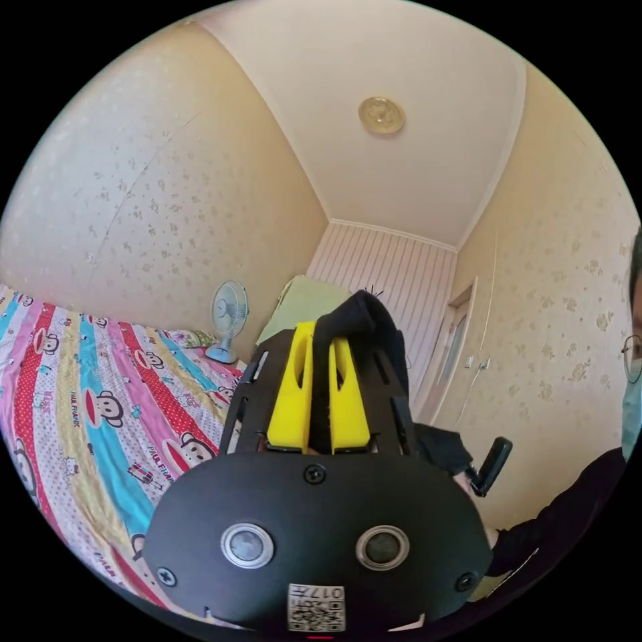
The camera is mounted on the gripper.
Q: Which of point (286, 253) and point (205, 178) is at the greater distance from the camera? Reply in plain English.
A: Point (286, 253) is the farther one.
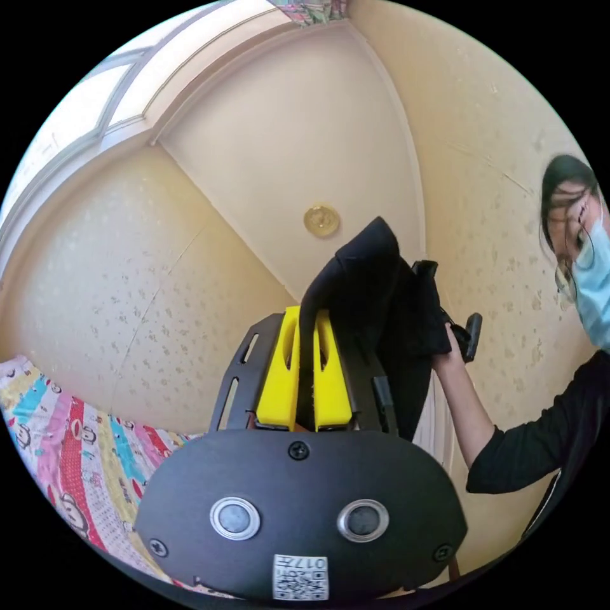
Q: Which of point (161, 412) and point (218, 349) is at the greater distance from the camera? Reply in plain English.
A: Point (218, 349) is the farther one.
